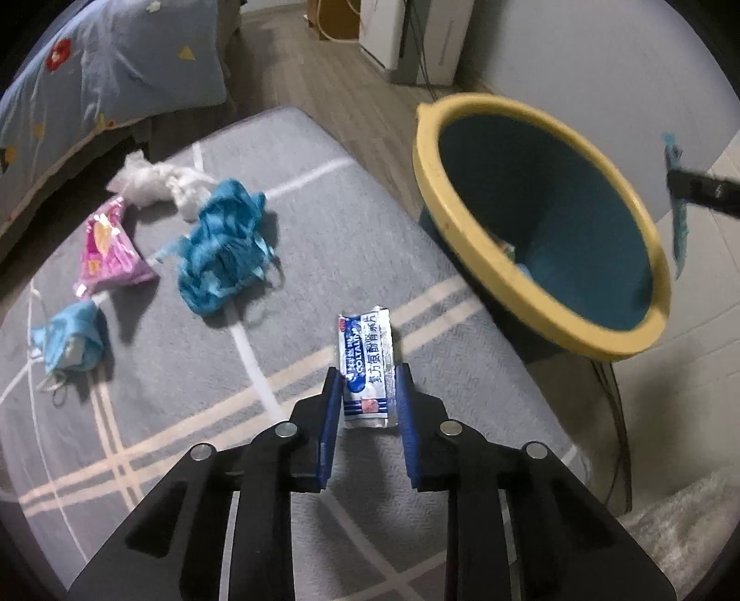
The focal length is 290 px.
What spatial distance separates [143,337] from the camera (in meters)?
0.137

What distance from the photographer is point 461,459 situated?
0.210 ft

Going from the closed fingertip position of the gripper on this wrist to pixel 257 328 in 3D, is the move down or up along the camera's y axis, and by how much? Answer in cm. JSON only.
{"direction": "up", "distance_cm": 2.3}

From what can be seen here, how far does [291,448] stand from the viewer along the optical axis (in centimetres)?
7.2

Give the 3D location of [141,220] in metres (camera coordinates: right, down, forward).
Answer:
(-0.185, -0.069, 0.167)

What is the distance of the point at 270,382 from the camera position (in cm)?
13.4

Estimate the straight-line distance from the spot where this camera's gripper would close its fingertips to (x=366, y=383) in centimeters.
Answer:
0.6

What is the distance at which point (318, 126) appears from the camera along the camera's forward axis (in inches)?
8.30

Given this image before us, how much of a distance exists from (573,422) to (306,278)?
0.467 m

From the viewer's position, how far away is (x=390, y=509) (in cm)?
11.3

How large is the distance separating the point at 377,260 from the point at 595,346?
131 millimetres

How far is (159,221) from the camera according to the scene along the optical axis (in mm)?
167

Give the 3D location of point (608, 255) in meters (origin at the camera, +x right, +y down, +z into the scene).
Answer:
(0.261, -0.055, 0.228)

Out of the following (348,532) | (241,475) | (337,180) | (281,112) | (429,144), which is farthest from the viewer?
(281,112)

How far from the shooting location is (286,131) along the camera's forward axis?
203 millimetres

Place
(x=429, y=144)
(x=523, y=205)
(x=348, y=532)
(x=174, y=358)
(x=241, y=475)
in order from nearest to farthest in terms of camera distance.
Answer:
1. (x=241, y=475)
2. (x=348, y=532)
3. (x=174, y=358)
4. (x=429, y=144)
5. (x=523, y=205)

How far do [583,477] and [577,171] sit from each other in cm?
30.2

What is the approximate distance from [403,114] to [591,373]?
718mm

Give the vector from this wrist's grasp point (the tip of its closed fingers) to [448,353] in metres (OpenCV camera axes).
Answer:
(0.041, -0.010, 0.012)

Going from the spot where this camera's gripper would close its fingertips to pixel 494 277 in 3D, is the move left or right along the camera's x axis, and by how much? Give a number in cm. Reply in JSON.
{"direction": "right", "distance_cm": 6.0}

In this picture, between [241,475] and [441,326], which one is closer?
[241,475]

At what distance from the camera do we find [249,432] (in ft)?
0.406

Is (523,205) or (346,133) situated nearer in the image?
(523,205)

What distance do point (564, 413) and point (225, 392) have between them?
0.470 m

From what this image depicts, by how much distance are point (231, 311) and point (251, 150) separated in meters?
0.141

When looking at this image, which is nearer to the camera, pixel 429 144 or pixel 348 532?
pixel 348 532

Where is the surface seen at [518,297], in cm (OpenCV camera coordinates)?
(7.1, -0.4, 12.3)
